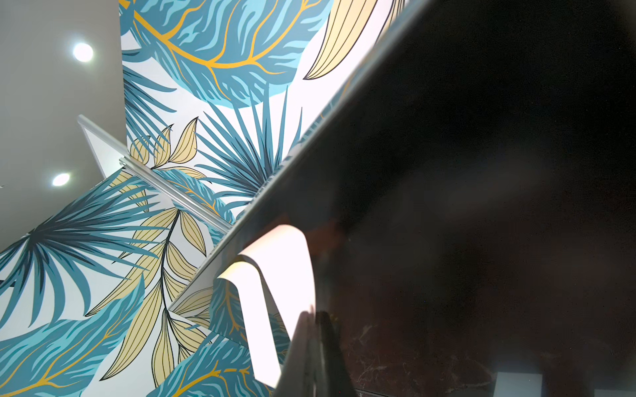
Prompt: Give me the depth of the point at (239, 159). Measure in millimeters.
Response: 612 mm

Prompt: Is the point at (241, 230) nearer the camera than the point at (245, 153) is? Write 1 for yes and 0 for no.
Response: 1

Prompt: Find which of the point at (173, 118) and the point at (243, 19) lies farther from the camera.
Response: The point at (173, 118)

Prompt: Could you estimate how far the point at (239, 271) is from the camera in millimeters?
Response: 142 mm

